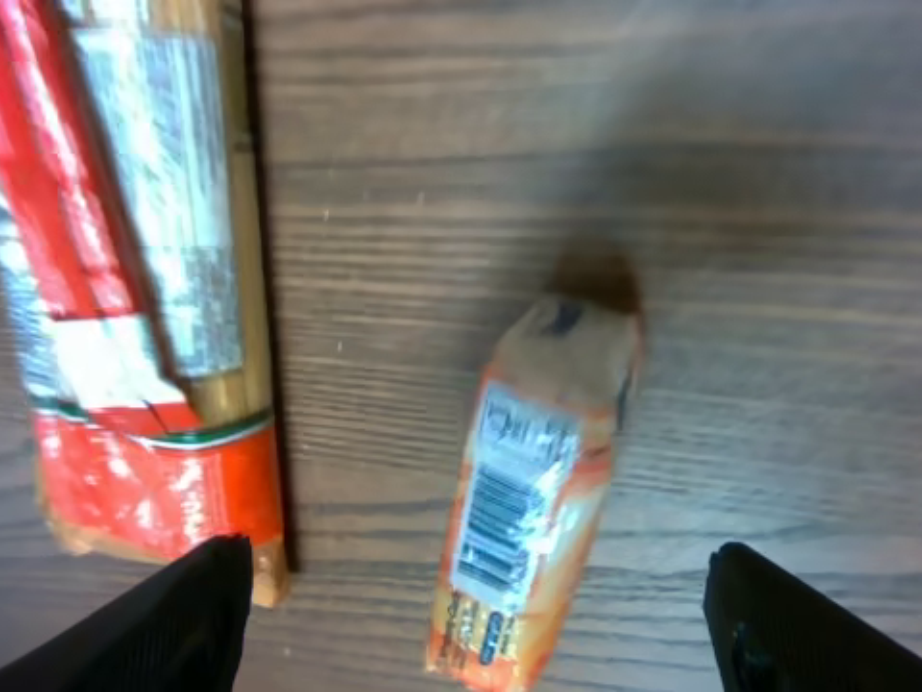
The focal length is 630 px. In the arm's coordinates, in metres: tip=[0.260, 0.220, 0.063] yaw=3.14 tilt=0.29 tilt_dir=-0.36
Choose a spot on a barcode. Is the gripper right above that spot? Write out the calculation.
Barcode: pixel (492, 519)
Where the gripper would land: (511, 504)
Error right in the image ≈ -0.003 m
Error up in the image ≈ -0.005 m
Image right, in the arm's axes = (cos(yaw), sin(yaw)) = (cos(3.14), sin(3.14)) = (-1.000, 0.002)
Image up, in the arm's axes = (-sin(yaw), cos(yaw)) = (-0.002, -1.000)
Move = error right * image right + error up * image up = -0.003 * (-1.000, 0.002) + (-0.005) * (-0.002, -1.000) = (0.003, 0.005) m
Target = tip + move = (0.260, 0.220) + (0.003, 0.005) = (0.263, 0.225) m
Length of the move = sqrt(0.003^2 + 0.005^2) = 0.006 m
Lined up (within 0.02 m)? 0.006 < 0.02, so yes
